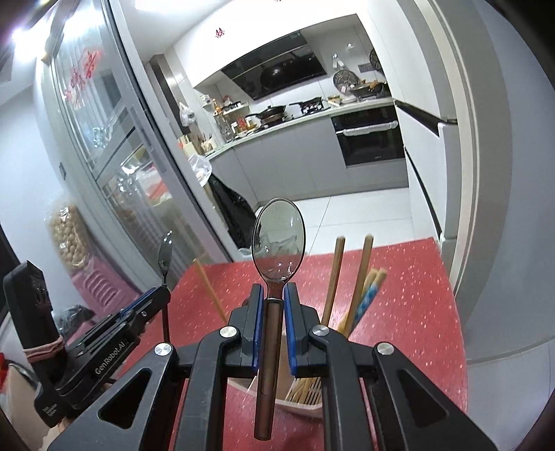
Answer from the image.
Distance from point column 373, row 205 to point column 281, row 193? In centimeters, please. A rough figure will do. Tell me briefly. -> Looks like 94cm.
For this image, determine the depth of point column 373, row 205. In centimeters, please. A rough figure will do. Answer in a sentence. -> Point column 373, row 205 sits about 156cm away.
Give me the range from the camera to point column 207, row 271. In centimeters, please. A rough figure will do. Answer in a sentence. -> It's roughly 66cm from the lens.
how far away is point column 446, row 267 from the camera in this shot
In centimeters, please. A rough figure will do. Tell me briefly. -> Maybe 42cm.
Find the distance between point column 281, row 193 and the camera. In centimeters, please. A rough figure will do. Answer in a sentence. -> It's 214cm away.
Who's closer to the camera, point column 338, row 301 or point column 236, row 224? Answer in a sentence. -> It's point column 338, row 301.
is point column 432, row 222 further away than 30cm from cam -> yes
